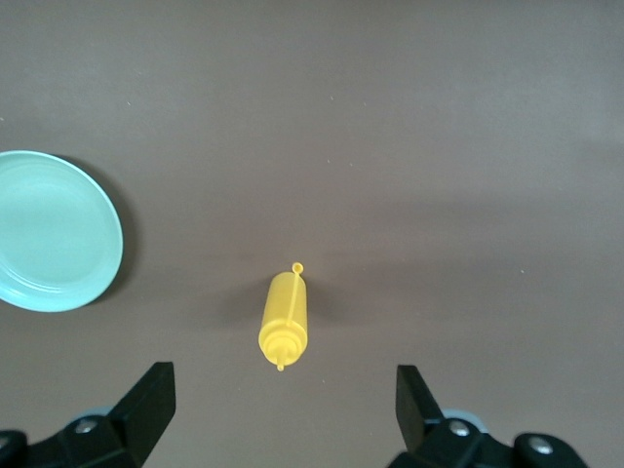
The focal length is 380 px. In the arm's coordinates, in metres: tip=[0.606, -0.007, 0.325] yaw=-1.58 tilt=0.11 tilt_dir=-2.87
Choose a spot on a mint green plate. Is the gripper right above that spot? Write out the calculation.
Mint green plate: pixel (61, 239)
Going straight down, the gripper lands at: (295, 226)
Gap right in the picture ≈ -0.294 m
Gap up in the picture ≈ -0.009 m
Picture right, in the arm's axes = (cos(yaw), sin(yaw)) = (cos(-1.58), sin(-1.58)) = (-0.009, -1.000)
Picture up, in the arm's axes = (-sin(yaw), cos(yaw)) = (1.000, -0.009)
Move = gap right × picture right + gap up × picture up = -0.294 × (-0.009, -1.000) + (-0.009) × (1.000, -0.009) = (-0.006, 0.294) m
Goal = tip + move = (0.606, -0.007) + (-0.006, 0.294) = (0.600, 0.287) m
Length of the move = √((-0.006)² + 0.294²) = 0.294 m
Lined up (within 0.02 m)? 0.294 ≥ 0.02, so no
